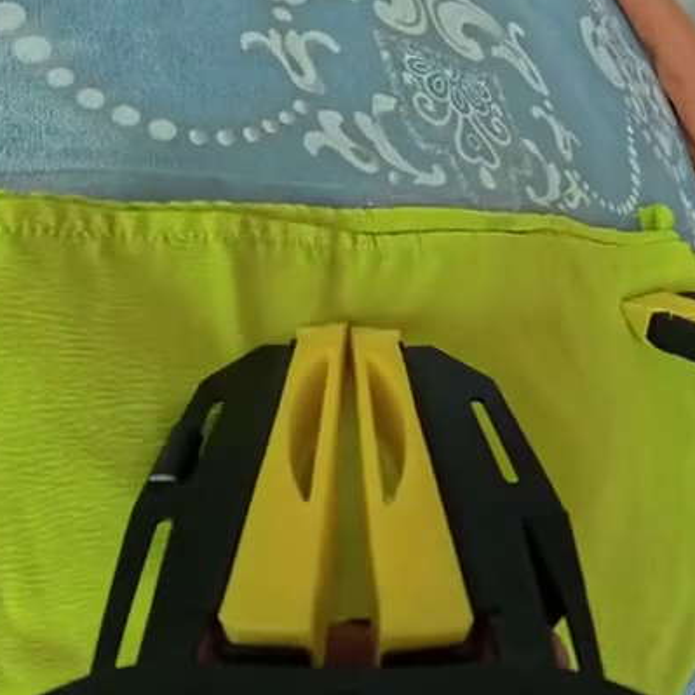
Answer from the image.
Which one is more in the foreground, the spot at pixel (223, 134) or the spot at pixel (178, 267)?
spot at pixel (178, 267)

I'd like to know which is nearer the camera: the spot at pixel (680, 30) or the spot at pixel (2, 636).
spot at pixel (2, 636)

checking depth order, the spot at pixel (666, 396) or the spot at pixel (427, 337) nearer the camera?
spot at pixel (427, 337)

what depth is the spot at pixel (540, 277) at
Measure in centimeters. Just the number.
36.5

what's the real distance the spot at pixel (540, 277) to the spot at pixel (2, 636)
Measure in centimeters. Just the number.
39.7

